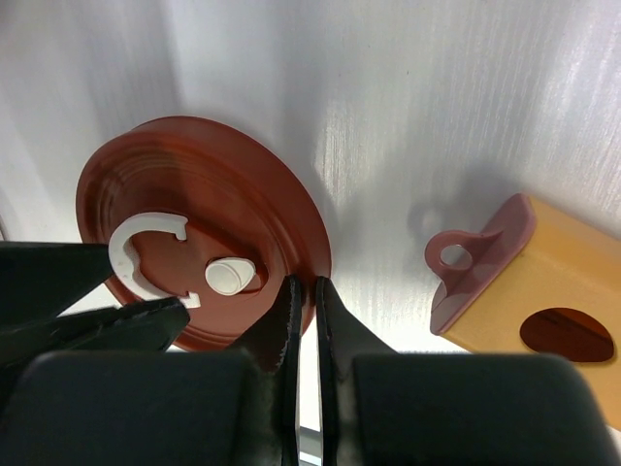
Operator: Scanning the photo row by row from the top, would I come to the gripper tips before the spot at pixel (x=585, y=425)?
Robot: yes
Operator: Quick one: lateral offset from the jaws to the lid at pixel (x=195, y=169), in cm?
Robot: 4.1 to the left
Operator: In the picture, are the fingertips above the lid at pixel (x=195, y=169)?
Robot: no
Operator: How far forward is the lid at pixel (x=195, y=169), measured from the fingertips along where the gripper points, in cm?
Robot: 2.5
